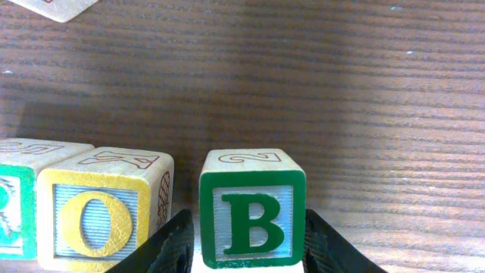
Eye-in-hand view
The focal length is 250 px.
1. Sorting the cube seen at column 27, row 155 and the block seen at column 253, row 179 by pixel x in descending order, which comes first, the cube seen at column 27, row 155 or the block seen at column 253, row 179?
The block.
2. If this photo were mirrored left-to-right, would the cube seen at column 27, row 155 then appear to the right of the block seen at column 253, row 179?
Yes.
